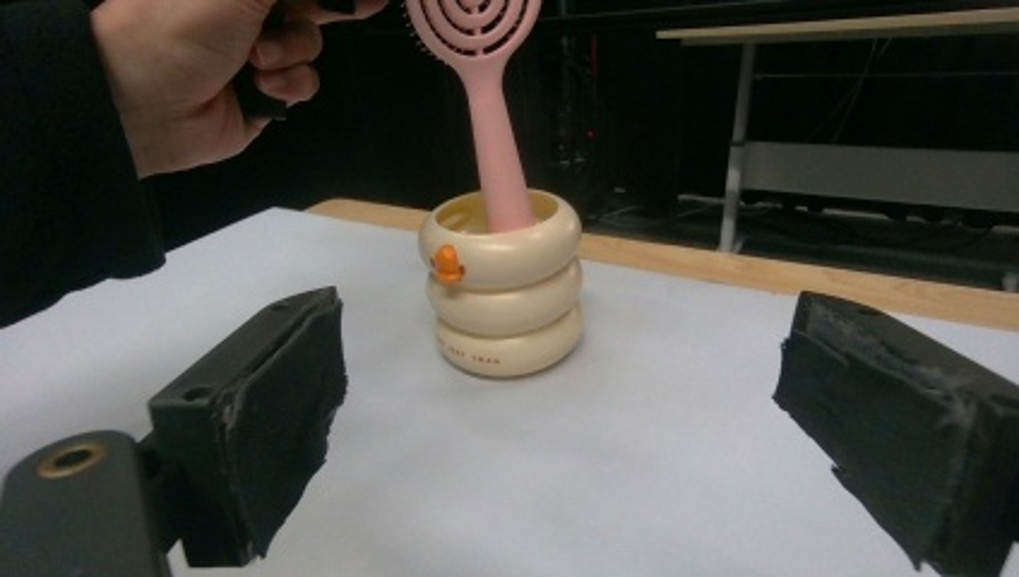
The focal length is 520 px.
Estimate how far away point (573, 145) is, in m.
2.03
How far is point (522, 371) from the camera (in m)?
0.33
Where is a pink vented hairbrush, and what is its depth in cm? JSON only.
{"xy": [472, 30], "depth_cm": 27.7}
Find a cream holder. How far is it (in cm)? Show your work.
Pixel: (508, 277)
Edges: (428, 287), (579, 281)
Apparent span = sqrt((579 - 428)^2 + (287 - 281)^2) = 151 px
True span ≈ 9.4 cm
Distance from the camera = focal length * true span / apparent span = 520 * 9.4 / 151 = 32.4 cm
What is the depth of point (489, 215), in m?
0.31
